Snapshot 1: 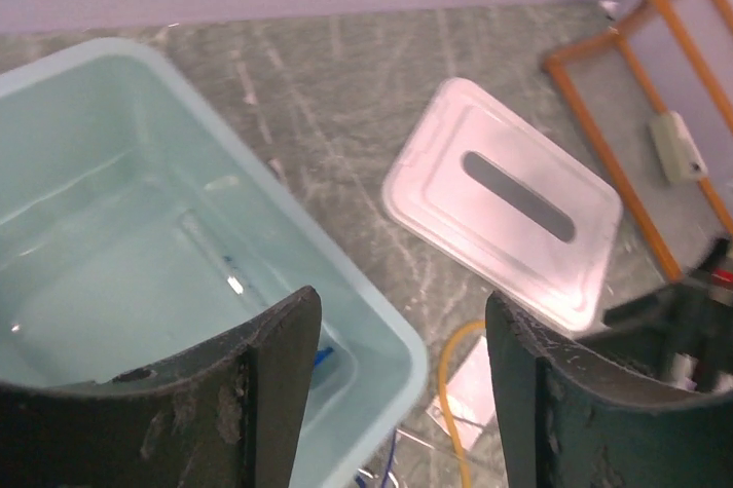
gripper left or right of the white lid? left
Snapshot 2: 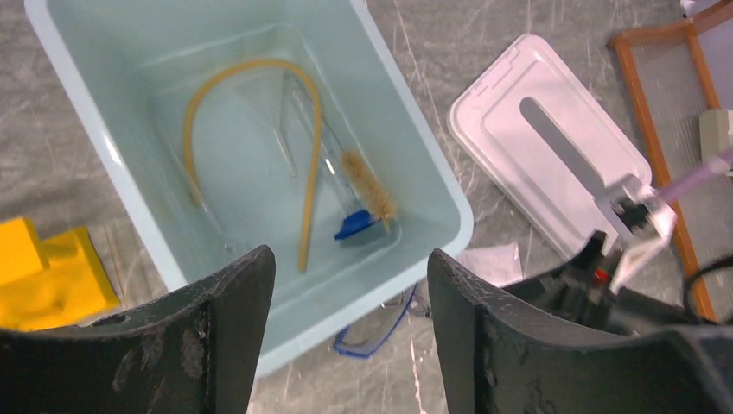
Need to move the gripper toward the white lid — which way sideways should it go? right
